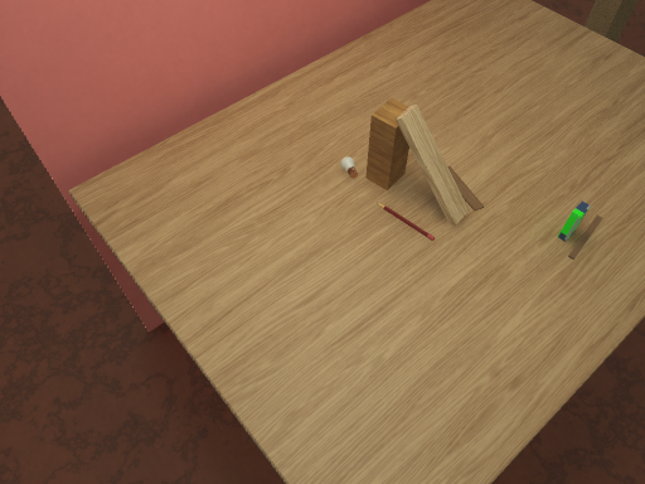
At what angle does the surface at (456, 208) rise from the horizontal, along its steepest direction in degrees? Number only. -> 50
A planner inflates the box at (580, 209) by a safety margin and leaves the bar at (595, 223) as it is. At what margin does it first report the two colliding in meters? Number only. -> 0.015
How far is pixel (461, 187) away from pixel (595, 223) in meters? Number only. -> 0.252
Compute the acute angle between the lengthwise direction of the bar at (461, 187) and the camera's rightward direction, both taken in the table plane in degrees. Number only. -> 65
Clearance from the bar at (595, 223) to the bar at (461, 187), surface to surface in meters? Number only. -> 0.173
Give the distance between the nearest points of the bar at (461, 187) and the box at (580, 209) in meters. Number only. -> 0.141
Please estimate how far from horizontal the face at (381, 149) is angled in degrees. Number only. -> 90
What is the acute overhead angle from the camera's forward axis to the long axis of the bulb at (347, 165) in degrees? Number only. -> 21
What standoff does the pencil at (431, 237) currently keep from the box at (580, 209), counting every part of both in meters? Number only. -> 0.226
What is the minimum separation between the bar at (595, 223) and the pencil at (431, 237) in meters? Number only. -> 0.237
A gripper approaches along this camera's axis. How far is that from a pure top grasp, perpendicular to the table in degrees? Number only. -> 35
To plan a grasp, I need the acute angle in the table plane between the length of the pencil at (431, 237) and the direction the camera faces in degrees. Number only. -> 48
